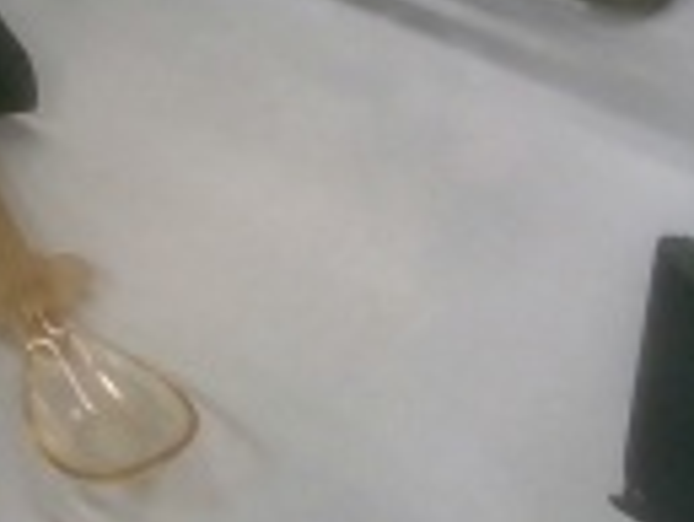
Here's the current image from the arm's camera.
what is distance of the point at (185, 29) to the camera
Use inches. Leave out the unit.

10.8

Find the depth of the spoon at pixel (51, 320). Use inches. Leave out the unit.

8.7

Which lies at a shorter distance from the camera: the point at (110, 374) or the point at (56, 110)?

point at (110, 374)

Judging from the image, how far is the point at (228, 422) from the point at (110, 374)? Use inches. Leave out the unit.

1.0

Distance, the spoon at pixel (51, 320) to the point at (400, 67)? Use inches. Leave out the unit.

3.8

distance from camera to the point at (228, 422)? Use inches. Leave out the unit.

8.3

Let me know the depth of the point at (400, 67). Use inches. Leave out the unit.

10.3

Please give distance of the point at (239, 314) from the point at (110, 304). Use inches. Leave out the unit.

1.0

